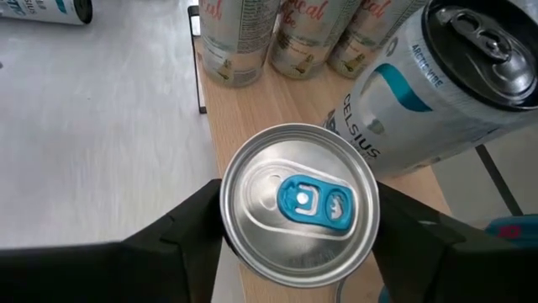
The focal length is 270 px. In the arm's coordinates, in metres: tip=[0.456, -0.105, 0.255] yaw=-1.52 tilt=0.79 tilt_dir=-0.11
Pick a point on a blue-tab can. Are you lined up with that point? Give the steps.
Blue-tab can: at (298, 202)
Spot straight below the gripper: (293, 196)
Gap right in the picture ≈ -0.003 m
Gap up in the picture ≈ -0.007 m
Picture right, in the arm's axes = (cos(yaw), sin(yaw)) = (cos(-1.52), sin(-1.52)) = (0.051, -0.999)
Picture up, in the arm's axes = (-sin(yaw), cos(yaw)) = (0.999, 0.051)
Move = gap right × picture right + gap up × picture up = -0.003 × (0.051, -0.999) + (-0.007) × (0.999, 0.051) = (-0.007, 0.003) m
New position = tip + move = (0.456, -0.105) + (-0.007, 0.003) = (0.449, -0.102) m
Distance to move = √((-0.007)² + 0.003²) = 0.008 m
Lined up (within 0.02 m)? 0.008 < 0.02, so yes
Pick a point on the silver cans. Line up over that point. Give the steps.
Silver cans: at (290, 38)
Spot straight below the gripper: (293, 196)
Gap right in the picture ≈ 0.018 m
Gap up in the picture ≈ 0.147 m
Picture right, in the arm's axes = (cos(yaw), sin(yaw)) = (cos(-1.52), sin(-1.52)) = (0.051, -0.999)
Picture up, in the arm's axes = (-sin(yaw), cos(yaw)) = (0.999, 0.051)
Move = gap right × picture right + gap up × picture up = 0.018 × (0.051, -0.999) + 0.147 × (0.999, 0.051) = (0.148, -0.010) m
New position = tip + move = (0.456, -0.105) + (0.148, -0.010) = (0.604, -0.115) m
Distance to move = √(0.148² + (-0.010)²) = 0.148 m
Lined up before the move (within 0.02 m)? 0.148 ≥ 0.02, so no
